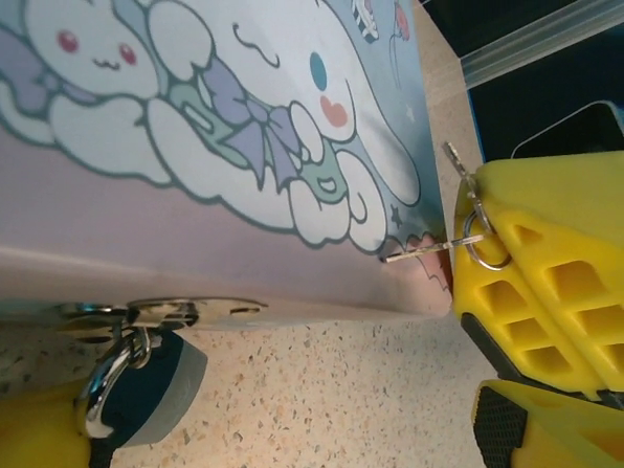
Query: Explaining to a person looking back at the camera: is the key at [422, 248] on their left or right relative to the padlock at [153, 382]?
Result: Left
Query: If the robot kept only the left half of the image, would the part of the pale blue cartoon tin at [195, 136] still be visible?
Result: Yes
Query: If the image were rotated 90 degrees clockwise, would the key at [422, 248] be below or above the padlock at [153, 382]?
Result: Below
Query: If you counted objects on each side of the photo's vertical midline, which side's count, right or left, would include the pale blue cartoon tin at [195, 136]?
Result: Left
